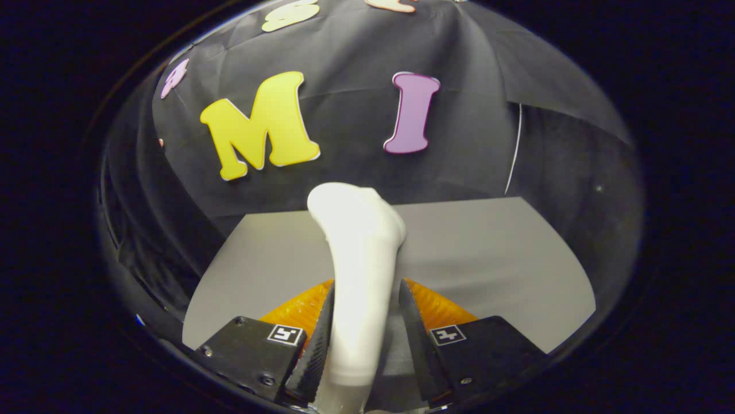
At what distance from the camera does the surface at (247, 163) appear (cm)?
44.9cm

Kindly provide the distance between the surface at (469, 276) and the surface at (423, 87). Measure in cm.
54.8cm

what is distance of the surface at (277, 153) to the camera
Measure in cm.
44.9cm

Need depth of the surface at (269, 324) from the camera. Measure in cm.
6.5cm

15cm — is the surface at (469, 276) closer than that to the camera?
no

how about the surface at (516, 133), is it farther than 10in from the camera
yes

